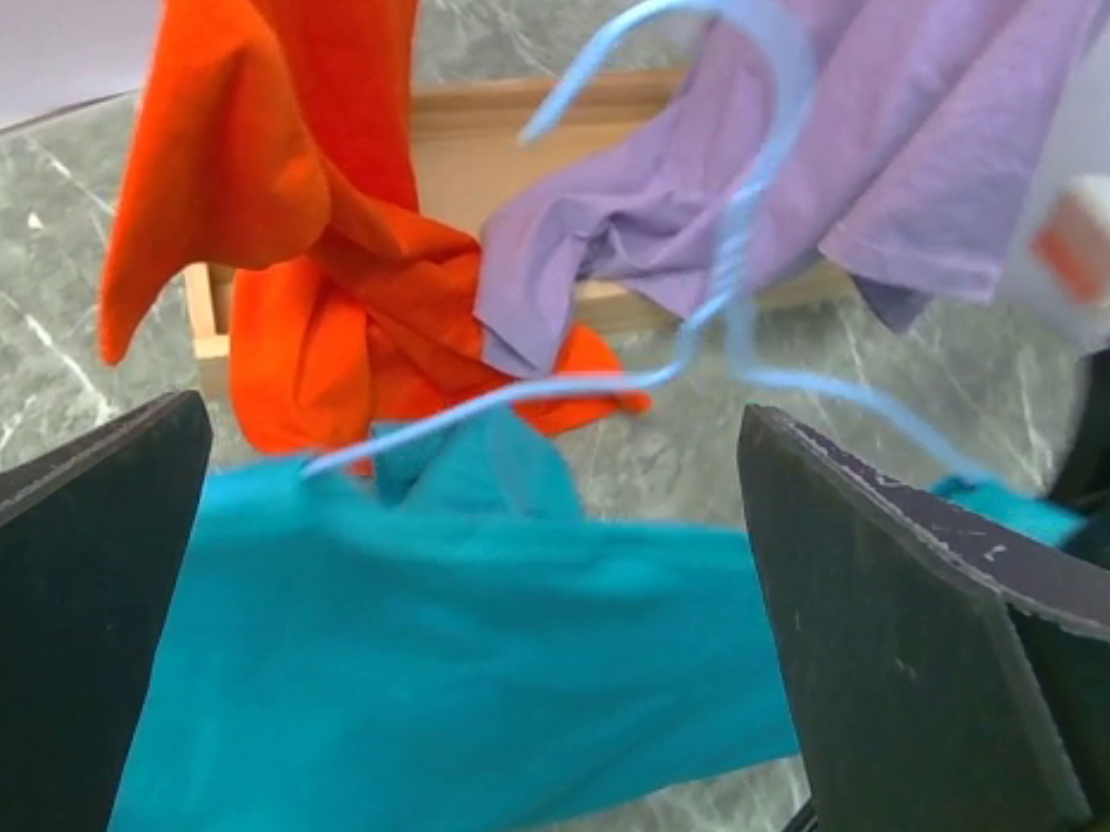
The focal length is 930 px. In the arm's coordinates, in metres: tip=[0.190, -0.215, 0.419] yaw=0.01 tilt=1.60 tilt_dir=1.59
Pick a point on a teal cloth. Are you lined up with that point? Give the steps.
Teal cloth: pixel (436, 662)
Spot straight below the gripper: (370, 810)
Error right in the image ≈ 0.014 m
Error up in the image ≈ 0.029 m
Image right, in the arm's axes = (cos(yaw), sin(yaw)) = (cos(0.01), sin(0.01)) = (1.000, 0.010)
Image up, in the arm's axes = (-sin(yaw), cos(yaw)) = (-0.010, 1.000)
Move = error right * image right + error up * image up = 0.014 * (1.000, 0.010) + 0.029 * (-0.010, 1.000) = (0.014, 0.029) m
Goal = tip + move = (0.190, -0.215) + (0.014, 0.029) = (0.204, -0.186) m
Distance to move = sqrt(0.014^2 + 0.029^2) = 0.032 m
Lined up (within 0.02 m)? 0.032 >= 0.02, so no
